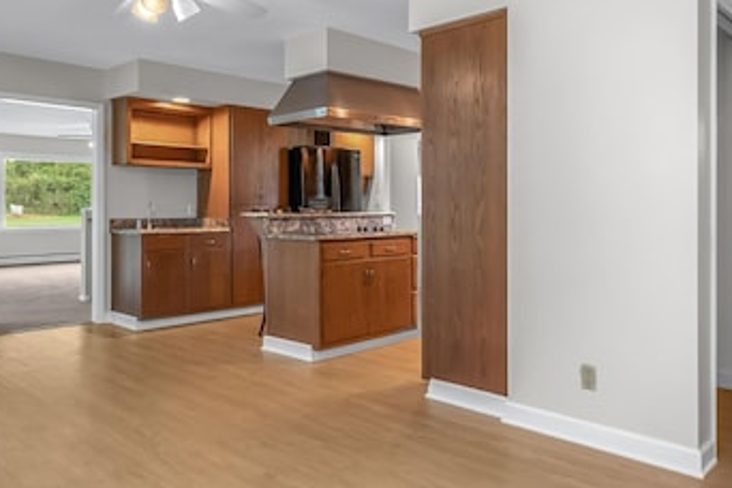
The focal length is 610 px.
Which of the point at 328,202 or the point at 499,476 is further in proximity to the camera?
the point at 328,202

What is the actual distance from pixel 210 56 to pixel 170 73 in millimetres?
552

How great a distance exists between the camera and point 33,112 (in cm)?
903

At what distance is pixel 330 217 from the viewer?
16.5 ft

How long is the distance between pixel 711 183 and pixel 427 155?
1505 millimetres

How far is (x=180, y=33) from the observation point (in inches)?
190

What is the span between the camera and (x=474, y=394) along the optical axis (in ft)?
11.2

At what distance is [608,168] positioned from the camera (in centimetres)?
276

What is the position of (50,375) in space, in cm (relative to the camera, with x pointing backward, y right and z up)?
(-417, -209, -86)

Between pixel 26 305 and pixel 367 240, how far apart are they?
452 centimetres

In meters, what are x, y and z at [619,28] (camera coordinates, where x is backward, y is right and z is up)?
(-2.68, 1.15, 0.98)

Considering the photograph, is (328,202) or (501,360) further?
(328,202)

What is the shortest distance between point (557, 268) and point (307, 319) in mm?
2158

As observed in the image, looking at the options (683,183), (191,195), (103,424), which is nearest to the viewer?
(683,183)

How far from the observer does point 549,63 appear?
2945mm

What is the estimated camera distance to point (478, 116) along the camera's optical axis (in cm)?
329

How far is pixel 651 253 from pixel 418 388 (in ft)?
5.66

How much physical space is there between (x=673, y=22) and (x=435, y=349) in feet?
6.87

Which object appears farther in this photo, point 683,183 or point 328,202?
point 328,202

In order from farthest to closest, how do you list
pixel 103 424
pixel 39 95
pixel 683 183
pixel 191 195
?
pixel 191 195 → pixel 39 95 → pixel 103 424 → pixel 683 183

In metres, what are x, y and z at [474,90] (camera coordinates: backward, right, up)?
(-3.30, 0.60, 0.85)

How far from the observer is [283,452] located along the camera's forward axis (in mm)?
2853

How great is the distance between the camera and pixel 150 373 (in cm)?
421
